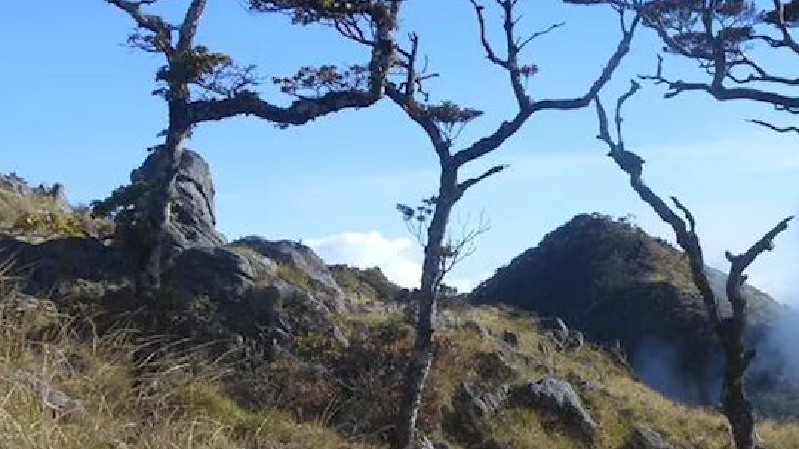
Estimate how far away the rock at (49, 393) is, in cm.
556.2
